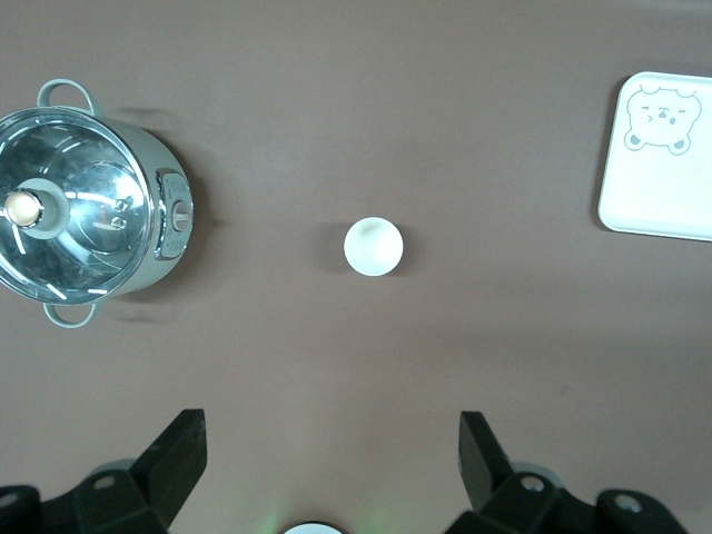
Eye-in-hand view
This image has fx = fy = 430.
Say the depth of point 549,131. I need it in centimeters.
62 cm
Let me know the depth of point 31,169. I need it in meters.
0.55 m
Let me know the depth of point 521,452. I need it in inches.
27 in
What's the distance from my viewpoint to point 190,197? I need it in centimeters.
60 cm
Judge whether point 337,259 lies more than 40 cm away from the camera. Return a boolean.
True
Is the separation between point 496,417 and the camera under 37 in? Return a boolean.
True
